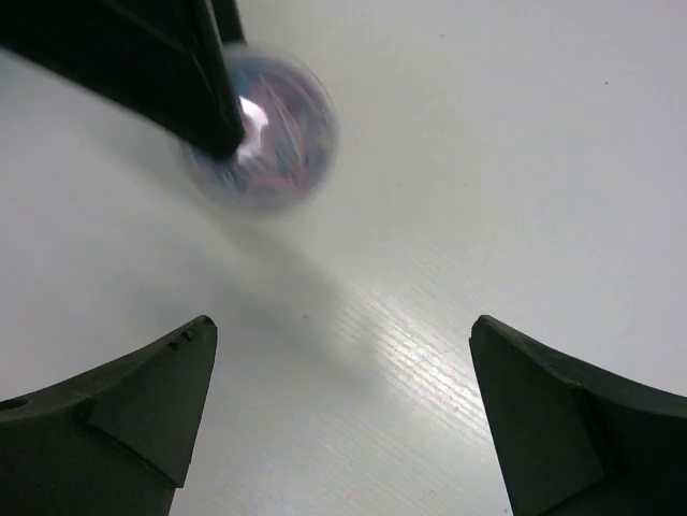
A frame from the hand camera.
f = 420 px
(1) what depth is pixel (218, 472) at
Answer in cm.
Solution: 29.4 cm
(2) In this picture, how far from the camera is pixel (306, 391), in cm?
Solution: 30.3 cm
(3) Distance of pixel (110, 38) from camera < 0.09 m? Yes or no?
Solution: no
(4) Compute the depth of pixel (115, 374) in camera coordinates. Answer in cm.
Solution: 9.3 cm
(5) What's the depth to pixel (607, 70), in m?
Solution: 0.347 m
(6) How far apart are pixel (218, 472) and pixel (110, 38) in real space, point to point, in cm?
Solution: 27.5 cm
